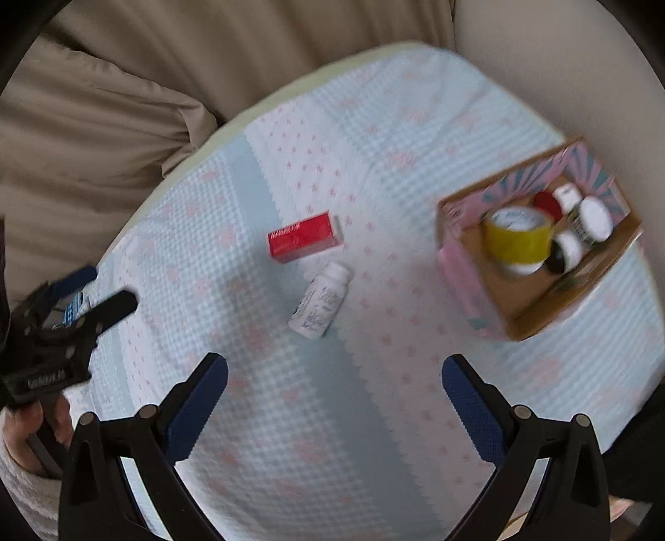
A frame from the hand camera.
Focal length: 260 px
Query: If the aim is to nudge the white pill bottle at <321, 300> so it ends up further from the yellow tape roll, should the gripper contact the white pill bottle at <321, 300> on its right or left side from the camera's perspective? Answer in JSON.
Result: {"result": "right"}
Query: Which way does the yellow tape roll travel if it's shoved outward, away from the photo's middle, left or right? Answer in JSON.
Result: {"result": "right"}
